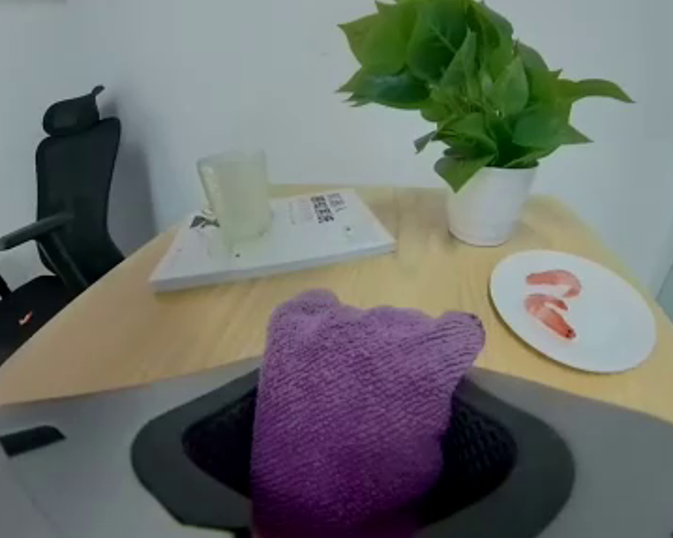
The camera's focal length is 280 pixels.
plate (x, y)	[610, 321]
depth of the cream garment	not in the image
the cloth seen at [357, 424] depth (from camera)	76 millimetres
